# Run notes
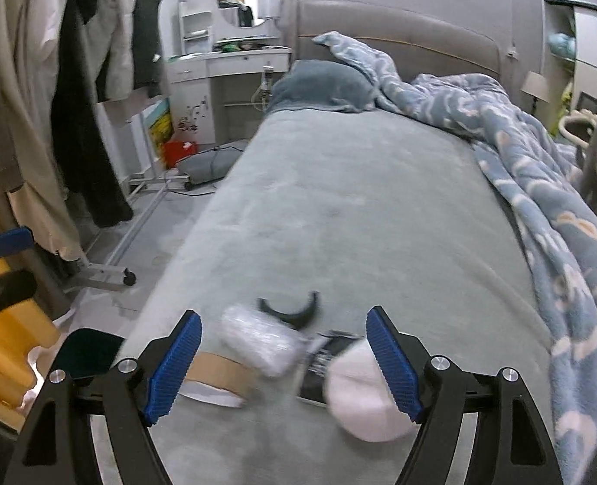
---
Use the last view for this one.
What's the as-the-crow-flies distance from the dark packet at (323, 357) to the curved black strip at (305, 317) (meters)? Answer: 0.039
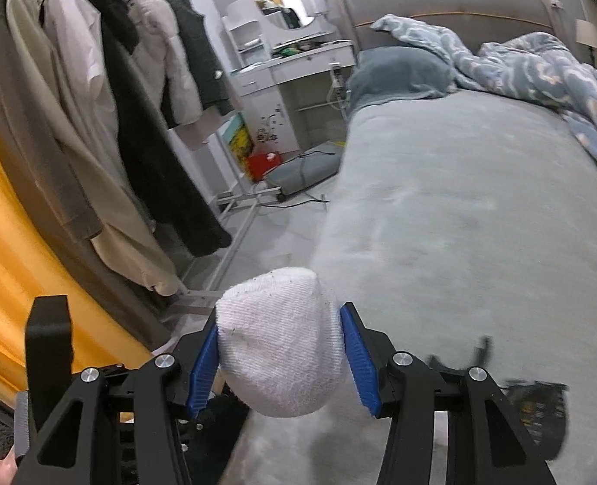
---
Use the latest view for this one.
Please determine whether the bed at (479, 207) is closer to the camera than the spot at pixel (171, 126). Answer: yes
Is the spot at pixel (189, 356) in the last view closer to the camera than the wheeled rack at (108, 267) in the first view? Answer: yes
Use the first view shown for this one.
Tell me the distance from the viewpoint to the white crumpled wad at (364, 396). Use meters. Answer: 0.119
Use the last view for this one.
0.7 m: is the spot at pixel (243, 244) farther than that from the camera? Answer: yes
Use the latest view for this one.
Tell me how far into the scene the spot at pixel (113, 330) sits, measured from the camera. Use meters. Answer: 0.593
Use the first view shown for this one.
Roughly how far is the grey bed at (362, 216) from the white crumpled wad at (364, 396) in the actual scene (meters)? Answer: 0.246
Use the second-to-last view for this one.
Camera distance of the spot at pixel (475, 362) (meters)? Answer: 0.173
